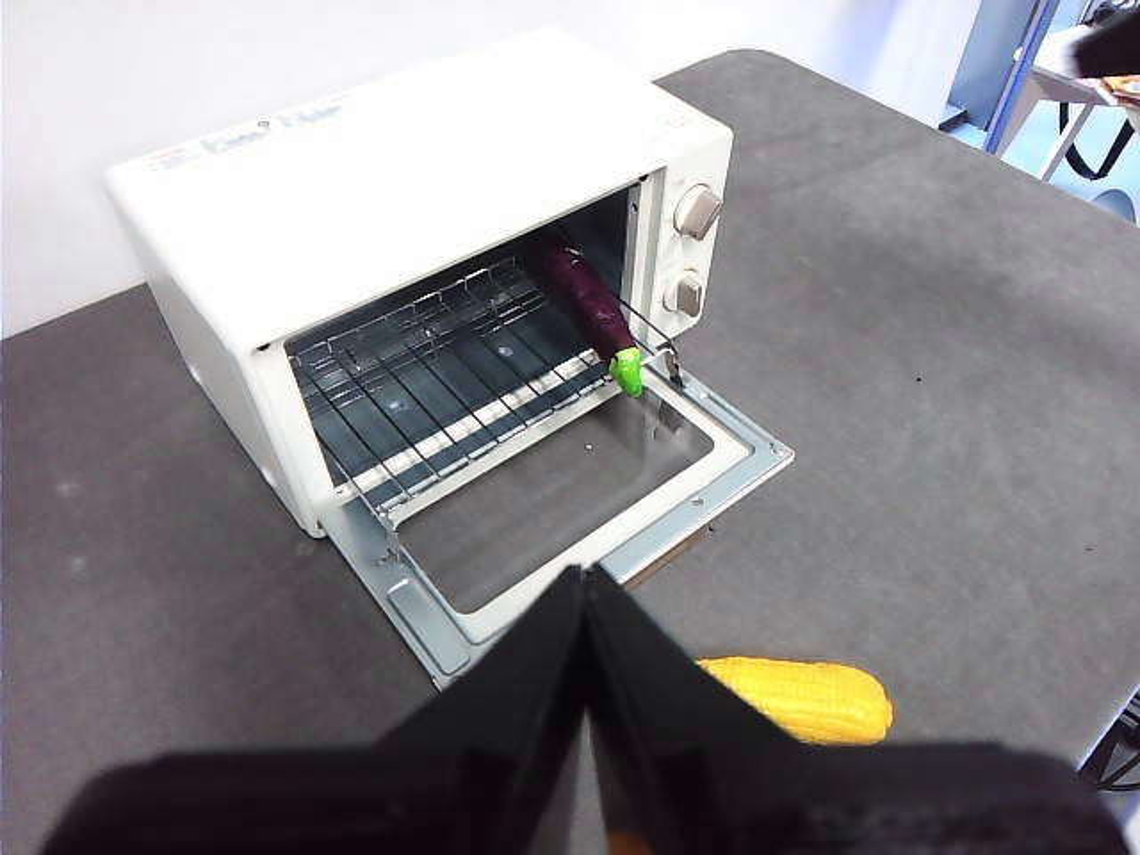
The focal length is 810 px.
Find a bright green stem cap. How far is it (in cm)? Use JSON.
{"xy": [627, 360], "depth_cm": 55.1}
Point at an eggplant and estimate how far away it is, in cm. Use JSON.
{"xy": [556, 262], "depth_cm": 59.3}
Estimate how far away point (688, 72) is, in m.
1.059
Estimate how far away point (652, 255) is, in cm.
59.1
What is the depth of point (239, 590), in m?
0.544
